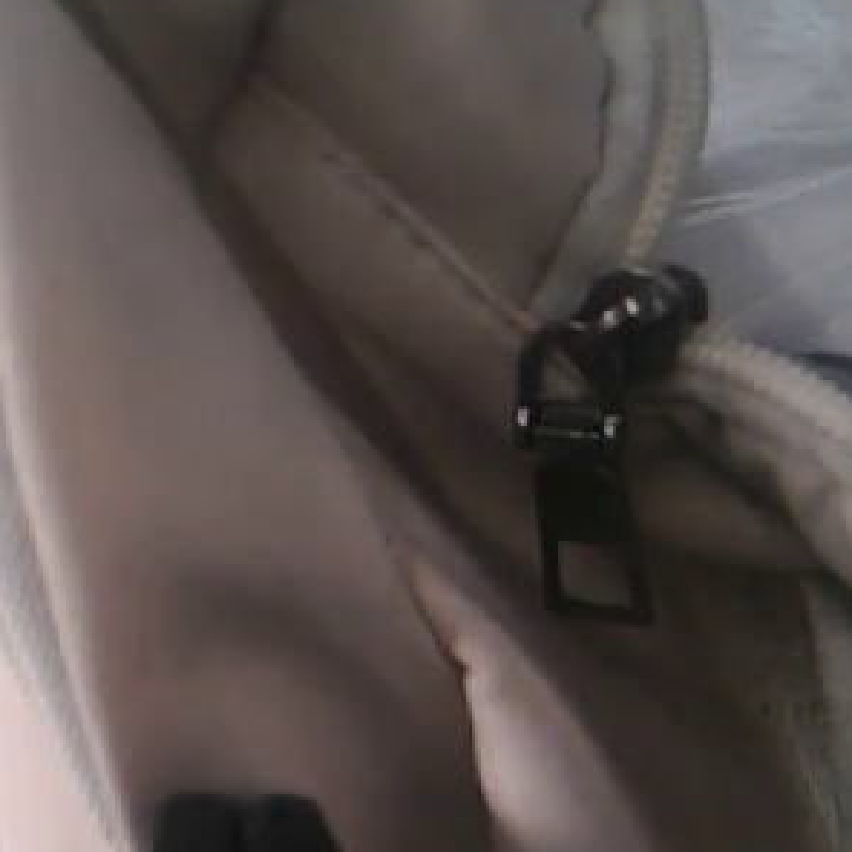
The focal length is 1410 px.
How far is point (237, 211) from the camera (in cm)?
13.2
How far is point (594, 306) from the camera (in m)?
0.124
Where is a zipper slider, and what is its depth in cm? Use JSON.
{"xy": [637, 315], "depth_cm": 12.1}
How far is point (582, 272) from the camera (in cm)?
12.4
